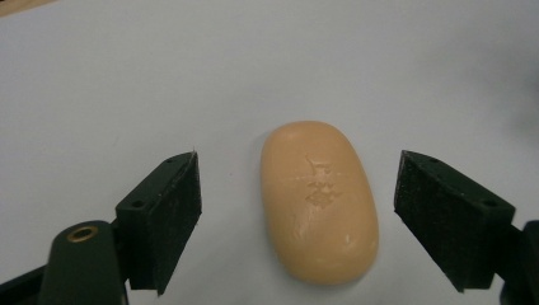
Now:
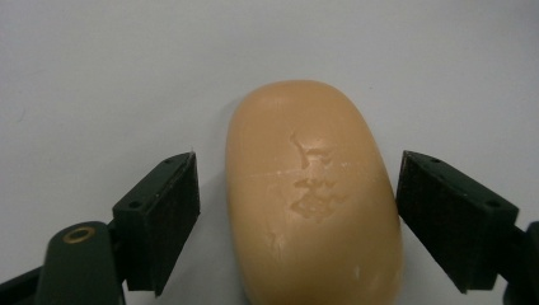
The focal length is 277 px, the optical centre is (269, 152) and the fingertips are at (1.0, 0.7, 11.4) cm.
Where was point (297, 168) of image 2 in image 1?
[309, 175]
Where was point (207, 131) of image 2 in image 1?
[244, 156]
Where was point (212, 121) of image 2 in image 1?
[247, 149]
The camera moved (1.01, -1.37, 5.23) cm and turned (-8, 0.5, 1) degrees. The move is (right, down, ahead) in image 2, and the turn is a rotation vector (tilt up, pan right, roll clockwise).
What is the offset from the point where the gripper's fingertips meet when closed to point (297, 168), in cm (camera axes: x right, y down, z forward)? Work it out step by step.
Same point in image 1: (309, 175)
Lens distortion: small
Corrected for the turn = (309, 175) rotated by (8, -0.5, -1) degrees = (307, 136)
Parallax in y = 136 - 168 = -32 px
Pixels from centre = 136 - 152 = -16 px
Depth = (focal length · move down - pixels from centre · move ahead) / parallax = (277 · (-1.37) - (-16) · 5.23) / (-32) = (-379.49 - (-83.68)) / (-32) = -295.81 / (-32) = 9.2 cm
Right of the camera = (x - centre x) · depth / focal length = (297 - 269) · 9.2 / 277 = 0.9 cm
Down from the camera = (y - centre y) · depth / focal length = (168 - 152) · 9.2 / 277 = 0.5 cm
Offset = (right, down, depth) - fingertips = (0.9, 0.5, 9.2) - (1.0, 0.7, 11.4) = (-0.1, -0.2, -2.2) cm
Would closing now pinch that exact spot? yes
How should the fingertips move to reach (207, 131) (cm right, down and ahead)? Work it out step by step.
Same point in image 1: (244, 156)
Lens distortion: small
Corrected for the turn = (244, 156) rotated by (8, -0.5, -1) degrees = (241, 118)
Parallax in x = 241 - 207 = 34 px
Pixels from centre = 241 - 269 = -28 px
Depth = (focal length · move right - pixels from centre · move ahead) / parallax = (277 · 1.01 - (-28) · 5.23) / 34 = (279.77 - (-146.44)) / 34 = 426.21 / 34 = 12.5 cm
Right of the camera = (x - centre x) · depth / focal length = (207 - 269) · 12.5 / 277 = -2.8 cm
Down from the camera = (y - centre y) · depth / focal length = (131 - 152) · 12.5 / 277 = -0.9 cm
Offset = (right, down, depth) - fingertips = (-2.8, -0.9, 12.5) - (1.0, 0.7, 11.4) = (-3.8, -1.6, 1.1) cm
Would closing now pinch that exact spot? no
